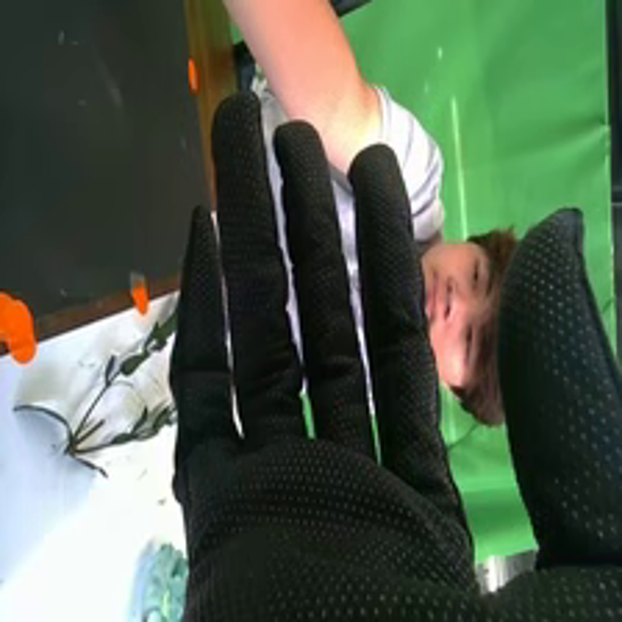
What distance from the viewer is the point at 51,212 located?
0.566ft

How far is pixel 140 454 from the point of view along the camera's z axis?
216 mm

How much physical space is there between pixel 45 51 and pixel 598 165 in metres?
1.477

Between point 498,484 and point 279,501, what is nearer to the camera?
point 279,501

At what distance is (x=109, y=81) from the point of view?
0.733ft

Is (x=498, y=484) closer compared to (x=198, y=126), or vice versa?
(x=198, y=126)

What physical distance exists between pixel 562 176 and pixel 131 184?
1.386m

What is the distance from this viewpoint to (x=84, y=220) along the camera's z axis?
192mm

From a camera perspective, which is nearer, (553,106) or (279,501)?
(279,501)

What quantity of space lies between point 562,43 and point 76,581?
149.7 cm

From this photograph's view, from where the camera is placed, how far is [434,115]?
1.183m

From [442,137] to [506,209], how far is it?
0.289 meters

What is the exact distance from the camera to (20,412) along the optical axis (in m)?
0.149

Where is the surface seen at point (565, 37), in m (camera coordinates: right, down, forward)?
(0.883, -0.537, 1.094)

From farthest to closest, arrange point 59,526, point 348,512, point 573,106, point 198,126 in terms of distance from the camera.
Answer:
point 573,106, point 198,126, point 59,526, point 348,512

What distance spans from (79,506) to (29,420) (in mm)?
37

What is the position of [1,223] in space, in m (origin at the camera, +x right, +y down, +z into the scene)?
(-0.150, -0.023, 0.149)

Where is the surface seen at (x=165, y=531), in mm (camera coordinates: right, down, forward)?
(-110, 93, 230)

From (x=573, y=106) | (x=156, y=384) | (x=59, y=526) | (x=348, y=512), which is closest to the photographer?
(x=348, y=512)

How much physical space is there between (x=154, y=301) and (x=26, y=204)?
0.297ft

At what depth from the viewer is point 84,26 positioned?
0.209 m

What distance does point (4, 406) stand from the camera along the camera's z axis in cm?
14.3

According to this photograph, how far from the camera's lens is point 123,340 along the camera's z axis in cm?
21.1
